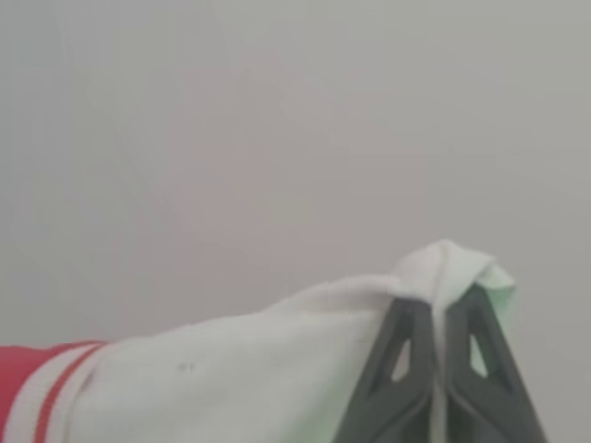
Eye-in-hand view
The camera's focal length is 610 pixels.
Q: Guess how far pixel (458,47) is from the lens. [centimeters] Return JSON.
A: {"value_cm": 37.9}
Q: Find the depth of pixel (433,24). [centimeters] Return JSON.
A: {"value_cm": 38.1}
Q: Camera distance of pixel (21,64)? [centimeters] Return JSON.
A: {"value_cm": 47.3}
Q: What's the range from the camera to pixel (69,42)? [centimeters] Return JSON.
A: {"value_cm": 45.9}
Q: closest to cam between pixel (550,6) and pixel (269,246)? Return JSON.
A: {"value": "pixel (550,6)"}
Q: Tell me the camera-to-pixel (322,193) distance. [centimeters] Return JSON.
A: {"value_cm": 43.5}
